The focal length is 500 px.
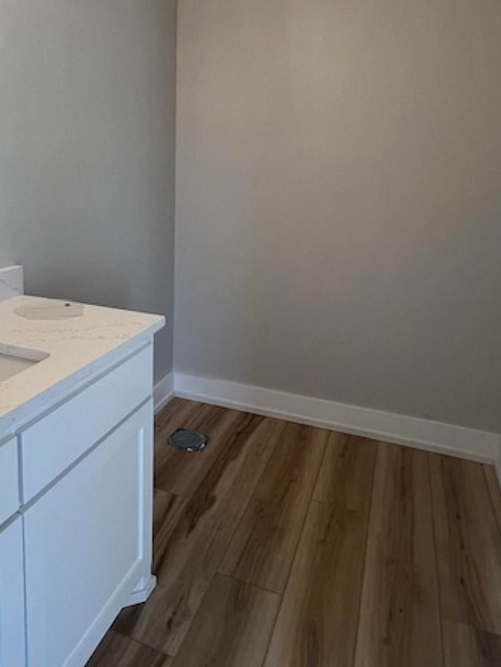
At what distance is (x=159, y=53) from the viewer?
2.20m

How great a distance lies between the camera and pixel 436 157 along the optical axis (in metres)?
2.25

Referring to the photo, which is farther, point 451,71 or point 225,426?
point 225,426

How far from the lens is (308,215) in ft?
8.14

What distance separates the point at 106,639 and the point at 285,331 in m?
1.57

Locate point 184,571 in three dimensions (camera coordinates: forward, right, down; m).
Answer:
(1.78, -0.23, 0.74)

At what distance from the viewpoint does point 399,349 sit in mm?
2567

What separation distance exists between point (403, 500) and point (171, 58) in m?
2.26

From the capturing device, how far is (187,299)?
280 centimetres

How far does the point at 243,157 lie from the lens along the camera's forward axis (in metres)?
2.48

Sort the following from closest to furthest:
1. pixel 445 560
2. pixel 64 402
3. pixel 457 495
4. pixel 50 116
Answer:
pixel 64 402
pixel 50 116
pixel 445 560
pixel 457 495

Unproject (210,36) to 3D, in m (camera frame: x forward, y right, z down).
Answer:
(2.32, -0.20, -1.52)

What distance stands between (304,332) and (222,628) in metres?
1.40

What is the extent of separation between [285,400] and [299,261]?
2.44ft

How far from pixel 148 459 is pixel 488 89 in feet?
6.51

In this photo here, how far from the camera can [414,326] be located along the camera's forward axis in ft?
8.24

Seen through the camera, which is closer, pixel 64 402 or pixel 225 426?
pixel 64 402

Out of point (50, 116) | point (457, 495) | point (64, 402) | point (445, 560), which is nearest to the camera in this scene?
point (64, 402)

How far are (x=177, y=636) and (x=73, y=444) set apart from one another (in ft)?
2.53

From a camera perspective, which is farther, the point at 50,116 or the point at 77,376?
the point at 50,116

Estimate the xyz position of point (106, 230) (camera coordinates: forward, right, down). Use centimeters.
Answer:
(200, -61, -44)

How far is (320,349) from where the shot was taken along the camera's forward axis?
268 centimetres

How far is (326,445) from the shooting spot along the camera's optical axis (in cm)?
261
